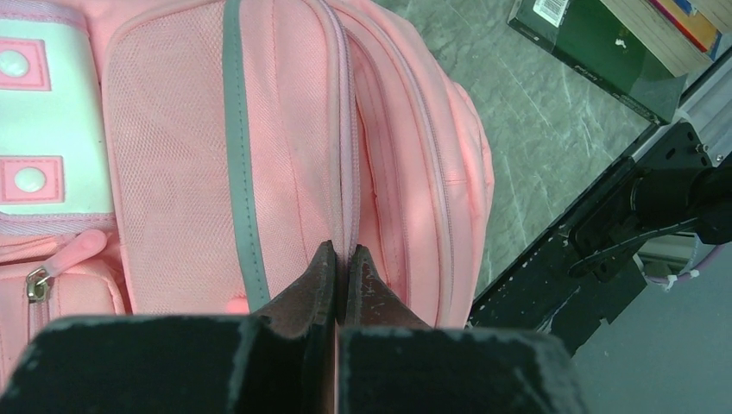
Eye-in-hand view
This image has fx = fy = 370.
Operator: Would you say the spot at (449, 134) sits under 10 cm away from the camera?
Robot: No.
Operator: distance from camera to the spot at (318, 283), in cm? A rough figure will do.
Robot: 10 cm.
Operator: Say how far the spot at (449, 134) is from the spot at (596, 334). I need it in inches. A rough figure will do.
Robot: 12 in.
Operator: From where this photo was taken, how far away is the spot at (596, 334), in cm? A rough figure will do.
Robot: 39 cm.
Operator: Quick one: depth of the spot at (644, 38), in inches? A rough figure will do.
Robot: 15 in.
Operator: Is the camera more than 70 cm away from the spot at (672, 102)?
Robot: No.
